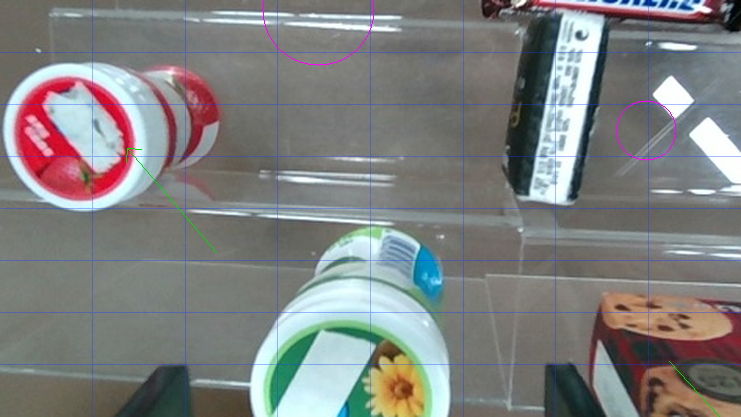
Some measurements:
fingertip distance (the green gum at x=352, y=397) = 1.1 cm
